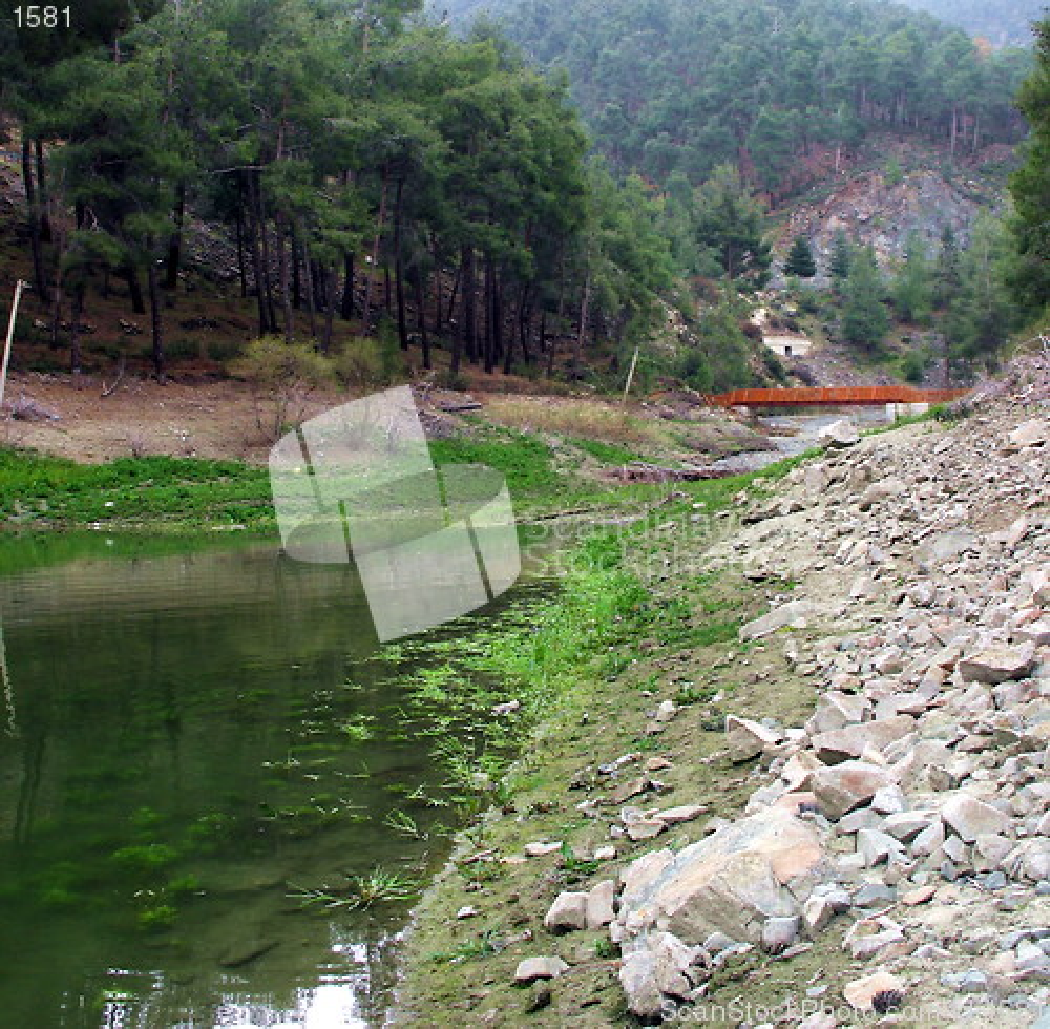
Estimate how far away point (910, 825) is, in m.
4.559
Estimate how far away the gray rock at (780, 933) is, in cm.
411.3
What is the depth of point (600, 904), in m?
4.992
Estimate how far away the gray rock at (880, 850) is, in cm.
446.5
